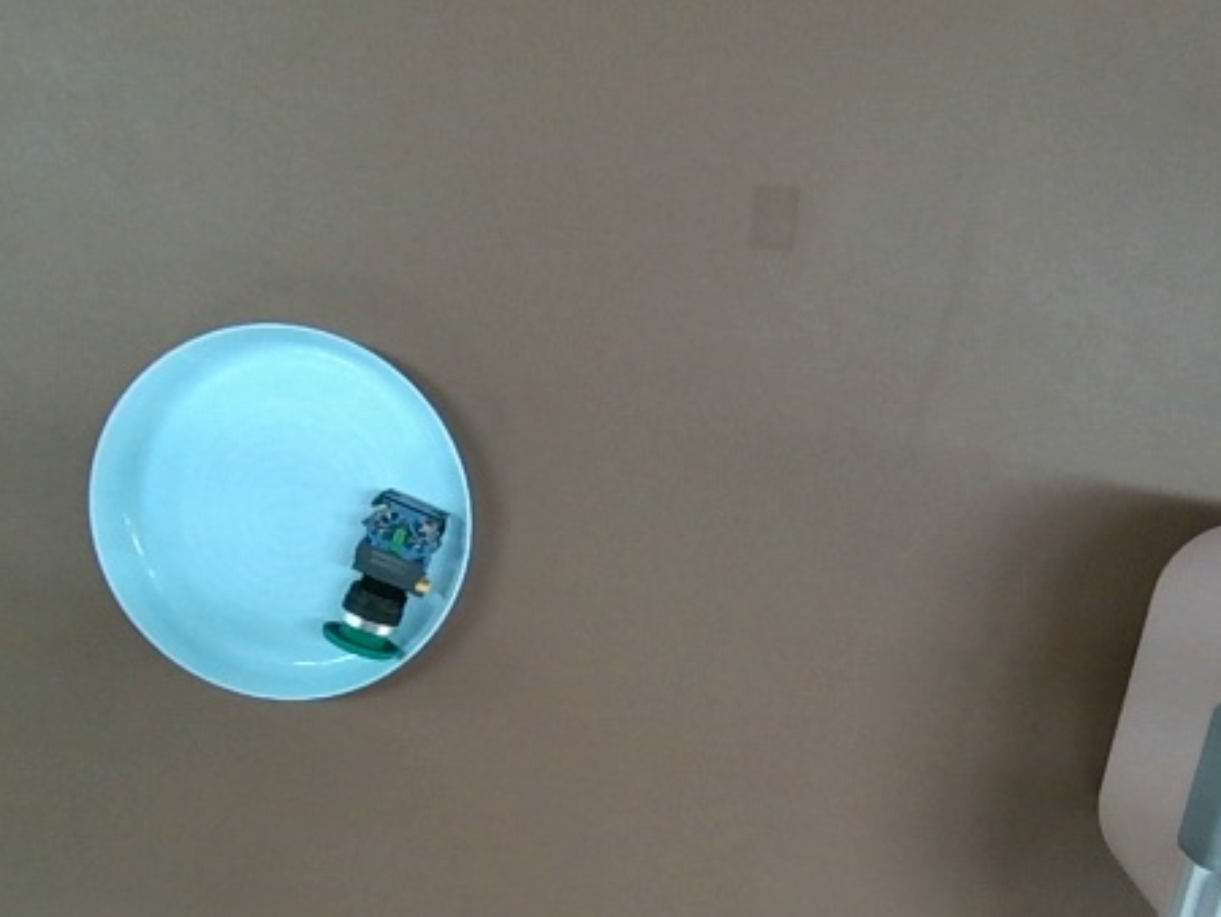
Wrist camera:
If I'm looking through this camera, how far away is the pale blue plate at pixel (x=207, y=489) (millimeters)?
Somewhere near 517 mm.
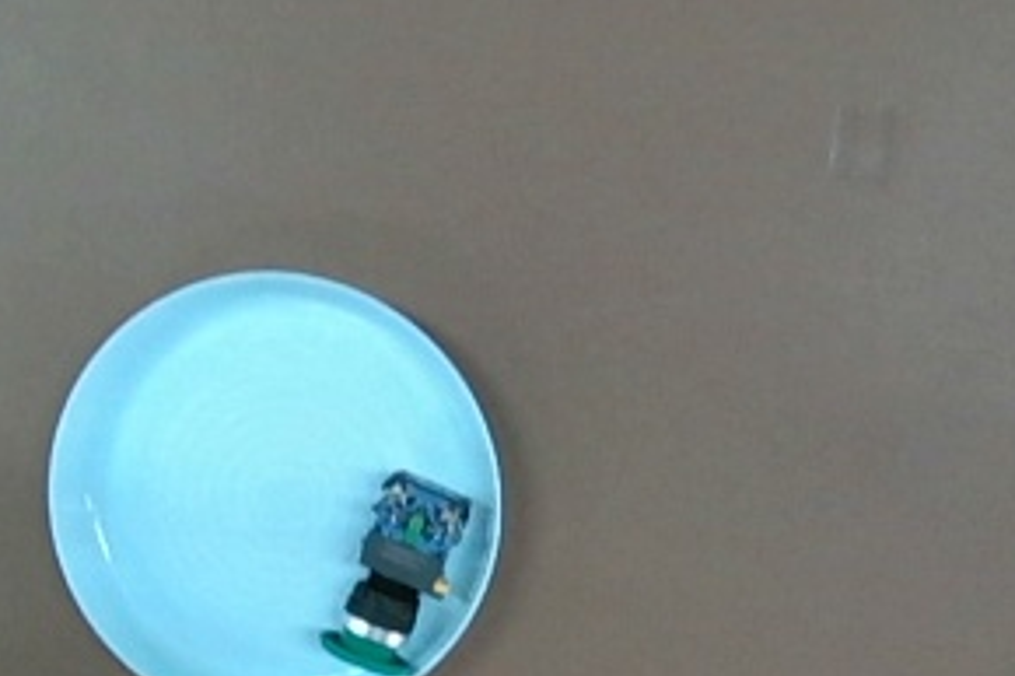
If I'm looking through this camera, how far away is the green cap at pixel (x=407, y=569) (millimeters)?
Somewhere near 538 mm.
